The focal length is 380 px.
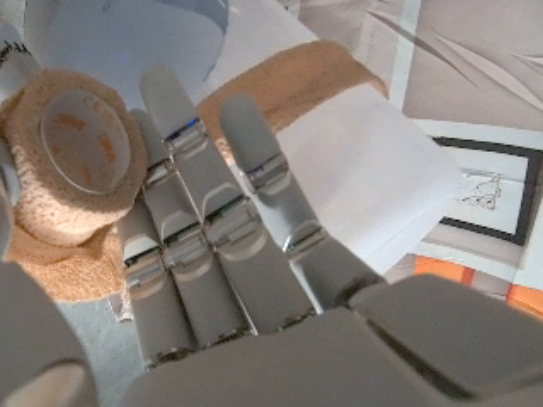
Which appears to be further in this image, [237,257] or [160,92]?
[160,92]

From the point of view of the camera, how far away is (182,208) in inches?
4.59

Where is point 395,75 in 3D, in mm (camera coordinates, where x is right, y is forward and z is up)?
(146, 556, 146)

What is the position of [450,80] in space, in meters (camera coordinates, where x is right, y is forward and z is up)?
(0.197, 0.531, 0.129)

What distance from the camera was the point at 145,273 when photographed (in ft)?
0.371

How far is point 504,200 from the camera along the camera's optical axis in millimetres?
523

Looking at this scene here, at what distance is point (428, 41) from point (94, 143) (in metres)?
0.510

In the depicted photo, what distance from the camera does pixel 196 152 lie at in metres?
0.120

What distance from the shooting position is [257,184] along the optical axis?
5.03 inches

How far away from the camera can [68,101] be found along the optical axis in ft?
0.345

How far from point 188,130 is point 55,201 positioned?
0.047 m

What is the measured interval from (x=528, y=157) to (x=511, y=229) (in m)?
0.075

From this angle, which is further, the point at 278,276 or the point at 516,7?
the point at 516,7

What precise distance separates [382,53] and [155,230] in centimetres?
50.6

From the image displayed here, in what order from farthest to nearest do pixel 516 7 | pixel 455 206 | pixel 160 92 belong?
pixel 455 206, pixel 516 7, pixel 160 92

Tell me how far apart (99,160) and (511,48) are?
508 mm

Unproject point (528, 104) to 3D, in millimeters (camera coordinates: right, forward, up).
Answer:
(259, 499, 92)

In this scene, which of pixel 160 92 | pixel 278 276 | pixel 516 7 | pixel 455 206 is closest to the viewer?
pixel 278 276

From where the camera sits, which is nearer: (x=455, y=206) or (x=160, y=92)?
(x=160, y=92)

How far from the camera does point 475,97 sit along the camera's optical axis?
0.521 metres

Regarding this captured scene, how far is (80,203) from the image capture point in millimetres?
100

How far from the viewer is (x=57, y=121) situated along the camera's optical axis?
0.101 m

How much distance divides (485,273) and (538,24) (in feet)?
0.824
